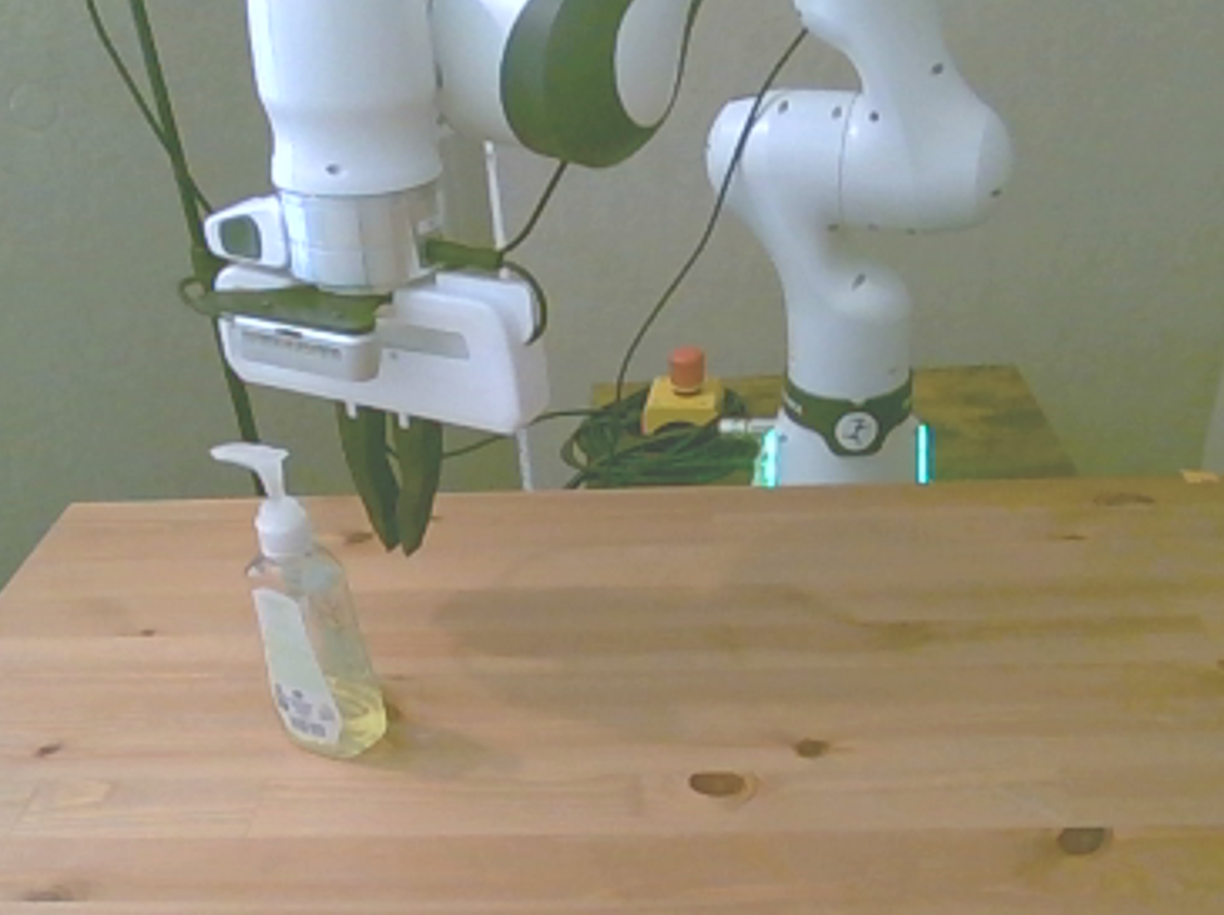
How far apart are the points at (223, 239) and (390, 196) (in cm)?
11.2
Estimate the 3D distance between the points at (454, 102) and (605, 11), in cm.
10.0
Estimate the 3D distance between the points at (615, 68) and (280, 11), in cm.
15.7
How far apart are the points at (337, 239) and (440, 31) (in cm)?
11.8
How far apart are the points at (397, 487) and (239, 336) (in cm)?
12.3
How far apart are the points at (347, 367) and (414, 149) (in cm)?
13.0
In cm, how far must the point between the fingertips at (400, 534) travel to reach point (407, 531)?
2.1
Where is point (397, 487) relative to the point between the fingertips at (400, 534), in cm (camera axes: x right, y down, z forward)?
0.4, -2.6, -3.3
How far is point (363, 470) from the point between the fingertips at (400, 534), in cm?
4.8
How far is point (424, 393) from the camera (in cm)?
71.5
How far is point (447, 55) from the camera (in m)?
0.667
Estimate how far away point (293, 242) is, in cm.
67.3
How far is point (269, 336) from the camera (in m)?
0.746
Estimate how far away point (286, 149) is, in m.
0.650
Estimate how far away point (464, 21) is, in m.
0.657
